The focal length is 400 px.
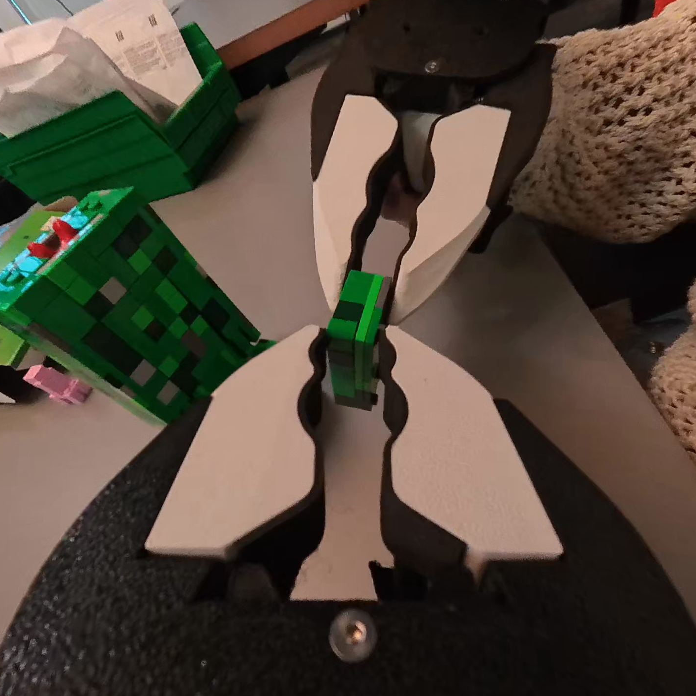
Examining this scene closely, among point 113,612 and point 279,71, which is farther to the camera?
point 279,71

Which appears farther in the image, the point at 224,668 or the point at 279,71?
the point at 279,71

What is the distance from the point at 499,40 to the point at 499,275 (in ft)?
0.43

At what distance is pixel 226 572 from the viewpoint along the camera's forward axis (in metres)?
0.06

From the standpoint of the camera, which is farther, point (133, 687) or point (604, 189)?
point (604, 189)

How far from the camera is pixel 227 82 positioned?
1.930ft

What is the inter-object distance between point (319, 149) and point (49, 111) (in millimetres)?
507

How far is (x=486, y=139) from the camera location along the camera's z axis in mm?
153

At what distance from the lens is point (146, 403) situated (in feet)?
0.57

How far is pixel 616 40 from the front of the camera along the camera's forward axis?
0.21 meters

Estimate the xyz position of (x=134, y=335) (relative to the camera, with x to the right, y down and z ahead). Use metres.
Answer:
(-0.089, -0.004, 0.164)

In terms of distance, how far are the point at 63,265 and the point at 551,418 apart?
8.41 inches

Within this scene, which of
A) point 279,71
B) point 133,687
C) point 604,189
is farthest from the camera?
point 279,71

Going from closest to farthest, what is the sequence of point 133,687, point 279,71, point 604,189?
1. point 133,687
2. point 604,189
3. point 279,71

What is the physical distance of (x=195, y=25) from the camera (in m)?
0.55

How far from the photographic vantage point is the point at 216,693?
0.142ft

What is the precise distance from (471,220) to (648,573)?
0.12 m

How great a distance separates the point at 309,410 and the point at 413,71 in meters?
0.15

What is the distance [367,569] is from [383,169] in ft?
0.57

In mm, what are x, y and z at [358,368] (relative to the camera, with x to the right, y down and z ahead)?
(3, 8, 144)

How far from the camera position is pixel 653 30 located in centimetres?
21.2

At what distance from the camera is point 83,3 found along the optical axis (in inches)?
125.88

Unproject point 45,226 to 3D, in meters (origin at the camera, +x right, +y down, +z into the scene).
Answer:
(-0.339, -0.133, 0.447)
